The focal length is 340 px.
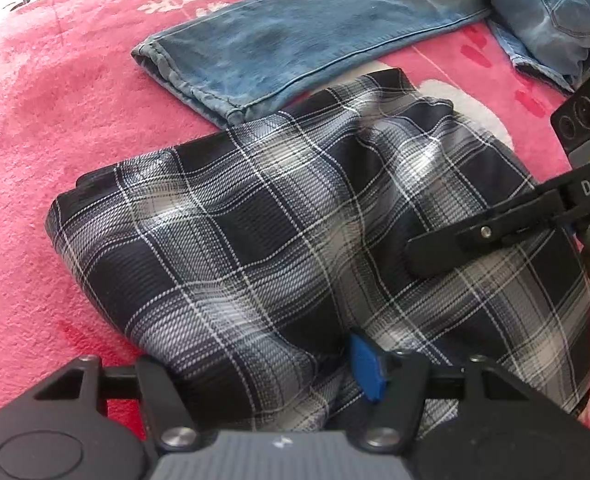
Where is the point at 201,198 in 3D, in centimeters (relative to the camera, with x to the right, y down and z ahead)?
(-4.0, -1.8, 14.3)

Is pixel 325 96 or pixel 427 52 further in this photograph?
pixel 427 52

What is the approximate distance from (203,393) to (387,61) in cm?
28.2

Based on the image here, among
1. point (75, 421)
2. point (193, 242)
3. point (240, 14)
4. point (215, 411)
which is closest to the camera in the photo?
point (75, 421)

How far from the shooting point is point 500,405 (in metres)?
0.062

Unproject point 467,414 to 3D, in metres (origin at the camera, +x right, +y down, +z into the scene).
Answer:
(0.038, 0.037, 0.061)

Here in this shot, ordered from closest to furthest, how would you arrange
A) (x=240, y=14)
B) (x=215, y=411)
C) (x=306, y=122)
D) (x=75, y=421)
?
(x=75, y=421)
(x=215, y=411)
(x=306, y=122)
(x=240, y=14)

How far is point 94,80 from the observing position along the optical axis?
0.650 ft

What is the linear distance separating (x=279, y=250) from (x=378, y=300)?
5.4cm

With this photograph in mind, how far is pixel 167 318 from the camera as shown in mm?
107

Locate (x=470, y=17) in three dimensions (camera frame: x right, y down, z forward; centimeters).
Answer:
(24.2, -30.4, 35.1)

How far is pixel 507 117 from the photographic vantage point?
271 millimetres

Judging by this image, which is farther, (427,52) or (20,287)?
(427,52)

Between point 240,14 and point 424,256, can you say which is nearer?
point 424,256

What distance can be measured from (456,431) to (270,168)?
0.436 ft

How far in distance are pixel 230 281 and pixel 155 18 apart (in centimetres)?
25.0

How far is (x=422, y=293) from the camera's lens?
15.2 centimetres

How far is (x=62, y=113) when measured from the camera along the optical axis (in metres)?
0.186

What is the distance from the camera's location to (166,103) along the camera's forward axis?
0.647ft

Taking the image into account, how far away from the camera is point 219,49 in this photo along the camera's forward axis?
21.9 cm

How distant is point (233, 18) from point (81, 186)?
0.635ft

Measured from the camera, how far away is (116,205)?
0.127 metres

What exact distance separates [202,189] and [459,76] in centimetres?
27.8
